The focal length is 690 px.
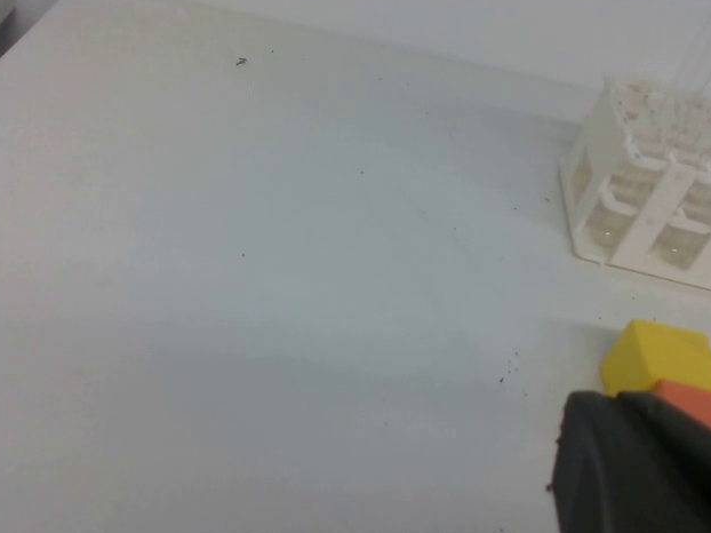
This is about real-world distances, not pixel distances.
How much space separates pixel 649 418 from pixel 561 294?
24.7 centimetres

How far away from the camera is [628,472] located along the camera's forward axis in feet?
0.279

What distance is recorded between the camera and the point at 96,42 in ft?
1.570

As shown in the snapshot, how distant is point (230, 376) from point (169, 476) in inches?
1.86

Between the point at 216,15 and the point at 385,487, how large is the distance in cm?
43.7

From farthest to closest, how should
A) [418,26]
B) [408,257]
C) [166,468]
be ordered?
[418,26]
[408,257]
[166,468]

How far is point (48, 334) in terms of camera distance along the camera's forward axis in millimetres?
269

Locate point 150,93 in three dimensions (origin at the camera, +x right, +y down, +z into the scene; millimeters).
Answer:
(-127, -107, 432)

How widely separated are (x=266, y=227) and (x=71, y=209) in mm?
92

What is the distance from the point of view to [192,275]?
0.307 metres

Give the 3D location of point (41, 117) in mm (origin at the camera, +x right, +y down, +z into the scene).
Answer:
(-176, -84, 392)

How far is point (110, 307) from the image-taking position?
0.284 meters

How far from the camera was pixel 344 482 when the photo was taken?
236 millimetres

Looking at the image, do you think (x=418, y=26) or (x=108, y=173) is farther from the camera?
(x=418, y=26)

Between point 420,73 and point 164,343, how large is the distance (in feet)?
1.097

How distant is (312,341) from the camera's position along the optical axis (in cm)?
28.6

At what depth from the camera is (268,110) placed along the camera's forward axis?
441mm

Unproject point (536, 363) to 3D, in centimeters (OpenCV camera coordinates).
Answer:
(7.8, 4.2, 30.0)

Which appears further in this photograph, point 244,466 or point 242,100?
point 242,100

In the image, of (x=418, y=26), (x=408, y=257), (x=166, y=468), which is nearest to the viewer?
(x=166, y=468)

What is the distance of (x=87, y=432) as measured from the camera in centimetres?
23.6

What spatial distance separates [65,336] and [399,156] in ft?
0.749
